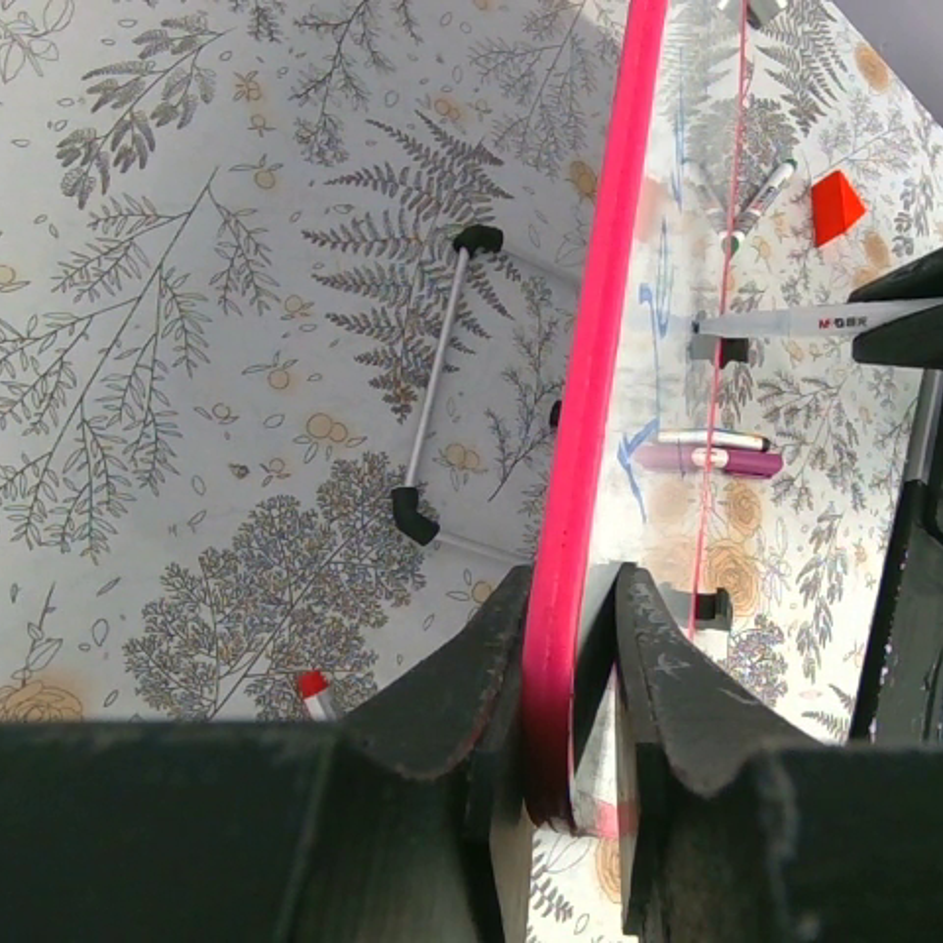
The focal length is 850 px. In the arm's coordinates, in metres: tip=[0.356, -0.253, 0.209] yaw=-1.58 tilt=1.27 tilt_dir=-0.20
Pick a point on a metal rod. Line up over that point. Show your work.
Metal rod: at (411, 476)
Spot straight below the gripper: (284, 684)
Error right in the picture ~ 0.041 m
Error up in the picture ~ 0.087 m
Picture right, in the arm's axes = (cos(yaw), sin(yaw)) = (cos(-1.58), sin(-1.58)) = (-0.009, -1.000)
Picture up, in the arm's axes = (-sin(yaw), cos(yaw)) = (1.000, -0.009)
Move = error right * picture right + error up * picture up = 0.041 * (-0.009, -1.000) + 0.087 * (1.000, -0.009) = (0.087, -0.042) m
Goal = tip + move = (0.356, -0.253) + (0.087, -0.042) = (0.443, -0.295) m
Length of the move = sqrt(0.087**2 + (-0.042)**2) = 0.097 m
Lined up to begin with (within 0.02 m)? 0.097 >= 0.02, so no
